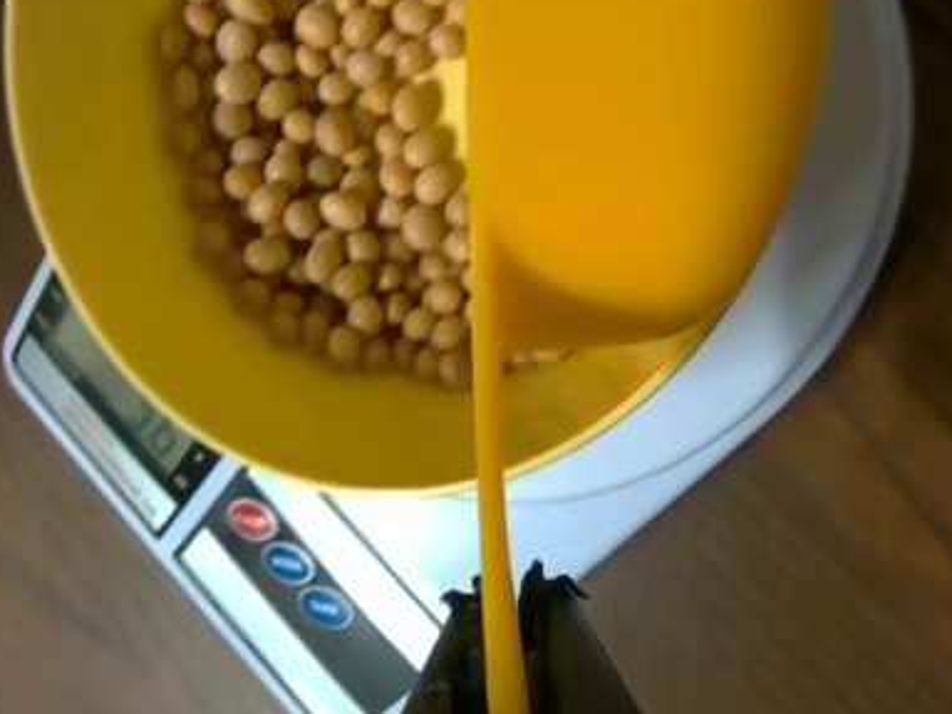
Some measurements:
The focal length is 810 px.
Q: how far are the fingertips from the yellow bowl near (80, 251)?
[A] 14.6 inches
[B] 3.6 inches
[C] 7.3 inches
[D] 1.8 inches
[B] 3.6 inches
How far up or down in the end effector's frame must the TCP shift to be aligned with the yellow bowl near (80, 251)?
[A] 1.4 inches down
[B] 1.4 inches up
[B] 1.4 inches up
